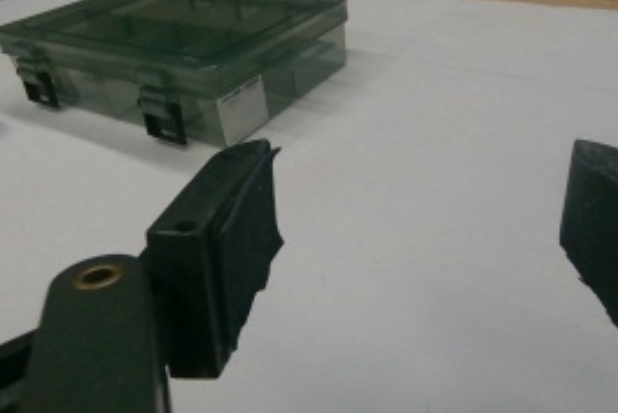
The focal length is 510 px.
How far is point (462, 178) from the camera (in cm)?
24.3
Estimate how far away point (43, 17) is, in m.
0.34
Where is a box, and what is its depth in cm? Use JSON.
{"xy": [185, 57], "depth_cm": 26.1}
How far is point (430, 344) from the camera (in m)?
0.17
